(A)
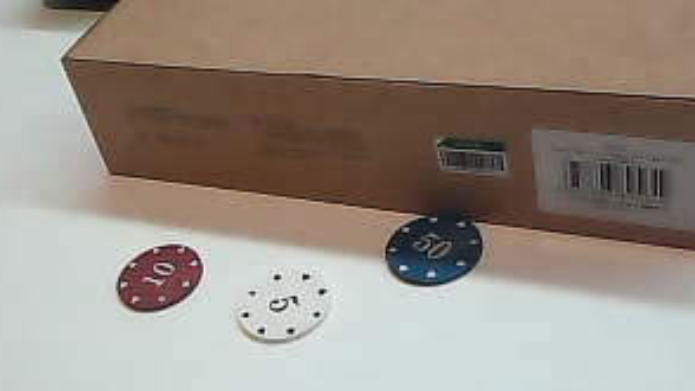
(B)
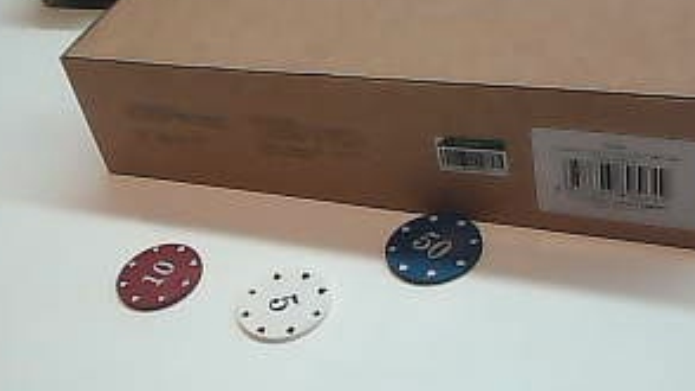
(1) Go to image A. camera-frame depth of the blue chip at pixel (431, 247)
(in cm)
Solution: 43.0
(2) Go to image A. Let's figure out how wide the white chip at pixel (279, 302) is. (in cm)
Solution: 3.9
